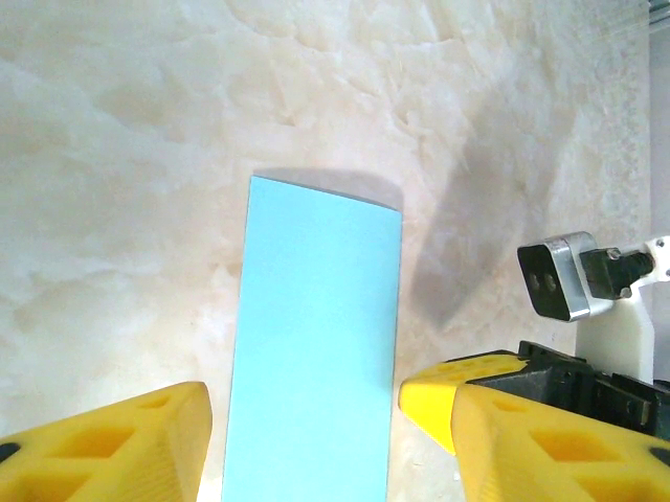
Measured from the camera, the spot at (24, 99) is 5.3 inches away.
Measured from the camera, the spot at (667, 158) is 24.9 inches away.
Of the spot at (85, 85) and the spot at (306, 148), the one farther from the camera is the spot at (306, 148).
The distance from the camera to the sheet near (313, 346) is 8.1 inches.
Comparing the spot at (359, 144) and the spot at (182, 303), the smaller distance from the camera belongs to the spot at (182, 303).
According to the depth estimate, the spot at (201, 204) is 6.8 inches from the camera.
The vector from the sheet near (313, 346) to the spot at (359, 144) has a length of 4.4 inches.
